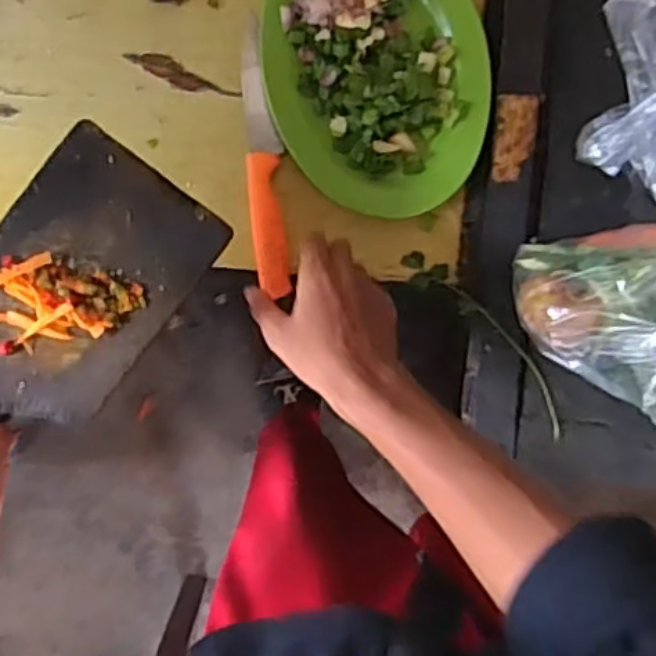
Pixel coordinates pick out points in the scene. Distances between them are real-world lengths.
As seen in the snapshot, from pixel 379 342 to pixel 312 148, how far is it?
0.19 metres

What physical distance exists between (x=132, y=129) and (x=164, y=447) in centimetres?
93.7

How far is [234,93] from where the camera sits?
667mm

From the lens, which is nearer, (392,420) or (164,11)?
(392,420)

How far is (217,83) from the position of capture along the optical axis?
669 mm

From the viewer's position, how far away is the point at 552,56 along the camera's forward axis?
66.9 cm

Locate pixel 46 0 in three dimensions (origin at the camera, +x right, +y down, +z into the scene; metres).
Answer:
(-0.247, -0.288, 0.666)

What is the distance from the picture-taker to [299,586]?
1.884 feet

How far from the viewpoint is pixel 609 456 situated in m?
0.68

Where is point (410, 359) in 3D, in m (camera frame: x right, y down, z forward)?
(0.106, 0.039, 1.091)

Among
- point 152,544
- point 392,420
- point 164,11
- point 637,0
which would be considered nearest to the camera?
point 392,420

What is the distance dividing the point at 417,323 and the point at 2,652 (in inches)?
43.22

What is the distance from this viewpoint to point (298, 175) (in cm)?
67.0

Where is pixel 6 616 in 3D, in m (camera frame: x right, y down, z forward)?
(-0.642, 0.573, 1.567)

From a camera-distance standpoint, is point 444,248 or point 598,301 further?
point 444,248

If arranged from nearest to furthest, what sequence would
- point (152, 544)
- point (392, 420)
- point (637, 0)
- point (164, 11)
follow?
point (392, 420), point (637, 0), point (164, 11), point (152, 544)

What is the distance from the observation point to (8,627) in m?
1.57

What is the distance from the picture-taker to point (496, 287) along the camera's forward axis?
0.67 m

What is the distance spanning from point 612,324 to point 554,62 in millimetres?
221

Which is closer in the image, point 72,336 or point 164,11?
point 72,336

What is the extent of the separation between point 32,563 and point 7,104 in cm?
116.0

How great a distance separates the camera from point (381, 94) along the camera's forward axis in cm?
65.9

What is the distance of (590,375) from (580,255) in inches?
3.87
